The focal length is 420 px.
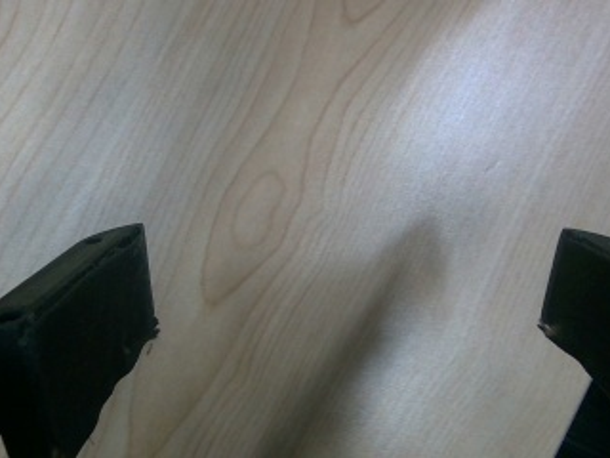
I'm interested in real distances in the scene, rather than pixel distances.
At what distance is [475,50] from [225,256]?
0.344 ft

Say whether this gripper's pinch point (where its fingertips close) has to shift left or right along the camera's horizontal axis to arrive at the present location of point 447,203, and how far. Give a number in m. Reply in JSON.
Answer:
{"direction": "right", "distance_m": 0.035}

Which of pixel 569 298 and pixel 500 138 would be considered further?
pixel 500 138

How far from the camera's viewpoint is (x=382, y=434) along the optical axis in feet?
0.43

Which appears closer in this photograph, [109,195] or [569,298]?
[569,298]

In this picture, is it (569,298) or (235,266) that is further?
(235,266)

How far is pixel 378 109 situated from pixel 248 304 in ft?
0.24

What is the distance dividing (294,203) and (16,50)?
0.10m

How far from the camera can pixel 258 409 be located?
0.419ft

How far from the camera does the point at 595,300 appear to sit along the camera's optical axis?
7.8cm

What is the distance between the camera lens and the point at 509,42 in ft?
0.45

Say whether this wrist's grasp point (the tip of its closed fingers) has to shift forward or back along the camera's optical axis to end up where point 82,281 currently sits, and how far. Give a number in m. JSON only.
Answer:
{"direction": "back", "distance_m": 0.045}

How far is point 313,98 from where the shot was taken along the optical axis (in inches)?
5.15

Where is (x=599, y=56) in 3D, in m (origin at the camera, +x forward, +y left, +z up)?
(0.138, -0.099, 0.058)

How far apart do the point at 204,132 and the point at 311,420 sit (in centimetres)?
9.6

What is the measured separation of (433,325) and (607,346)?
5.8 cm

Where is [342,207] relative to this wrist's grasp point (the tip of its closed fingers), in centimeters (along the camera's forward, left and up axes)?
(1.7, -0.1, 1.4)

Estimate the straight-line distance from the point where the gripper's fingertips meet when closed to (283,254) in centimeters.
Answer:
2.4

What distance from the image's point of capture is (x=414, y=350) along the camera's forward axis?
0.430 feet

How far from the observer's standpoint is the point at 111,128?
12.7 cm

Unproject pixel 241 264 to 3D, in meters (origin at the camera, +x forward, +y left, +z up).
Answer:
(0.128, 0.020, -0.011)

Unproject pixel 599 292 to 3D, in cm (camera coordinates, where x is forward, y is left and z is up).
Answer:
(7.7, -5.6, -1.2)

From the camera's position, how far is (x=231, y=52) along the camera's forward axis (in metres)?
0.13

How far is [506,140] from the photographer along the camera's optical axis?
0.441 feet
